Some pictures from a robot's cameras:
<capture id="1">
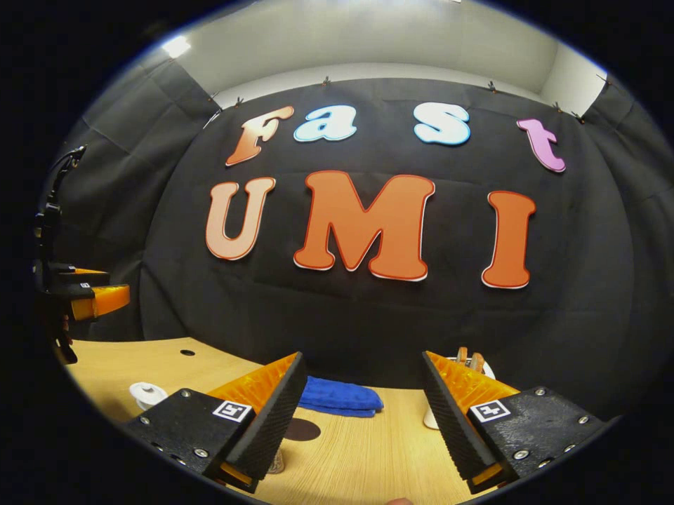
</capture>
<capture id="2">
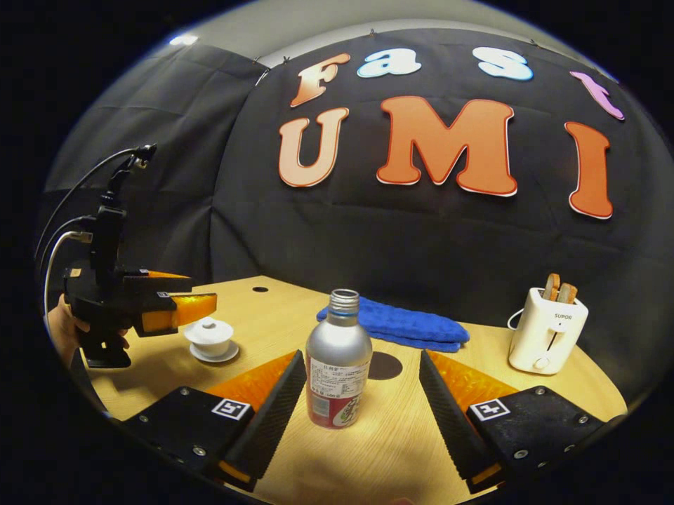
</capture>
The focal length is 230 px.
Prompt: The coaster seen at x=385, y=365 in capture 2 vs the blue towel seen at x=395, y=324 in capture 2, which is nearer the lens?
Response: the coaster

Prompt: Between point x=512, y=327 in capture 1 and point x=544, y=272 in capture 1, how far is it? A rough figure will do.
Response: 20 cm

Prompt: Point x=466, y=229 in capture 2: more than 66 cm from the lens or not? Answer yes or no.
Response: no

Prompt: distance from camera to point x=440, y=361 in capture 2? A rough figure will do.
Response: 12 cm

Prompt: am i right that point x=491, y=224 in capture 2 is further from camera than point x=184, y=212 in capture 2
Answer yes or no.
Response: no

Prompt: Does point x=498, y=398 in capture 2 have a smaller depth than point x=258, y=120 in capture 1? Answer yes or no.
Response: yes

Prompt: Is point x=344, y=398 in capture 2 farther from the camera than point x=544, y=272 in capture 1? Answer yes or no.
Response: no

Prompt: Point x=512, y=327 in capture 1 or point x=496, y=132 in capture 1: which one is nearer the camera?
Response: point x=512, y=327 in capture 1

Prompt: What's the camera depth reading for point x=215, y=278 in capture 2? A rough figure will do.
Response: 94 cm

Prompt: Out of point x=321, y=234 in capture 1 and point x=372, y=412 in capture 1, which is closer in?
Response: point x=372, y=412 in capture 1

